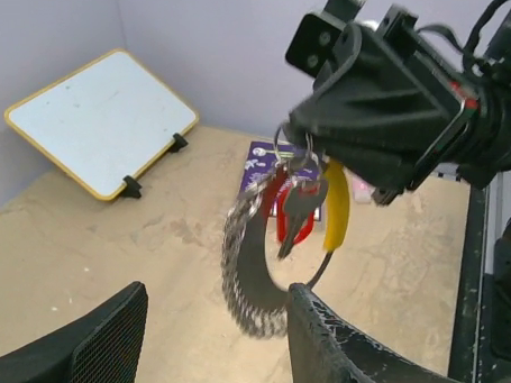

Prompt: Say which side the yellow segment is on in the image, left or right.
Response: right

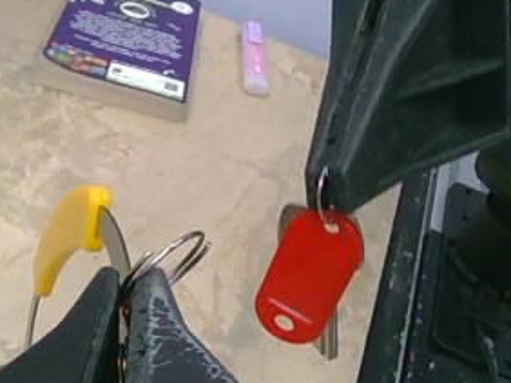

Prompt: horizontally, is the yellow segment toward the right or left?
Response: left

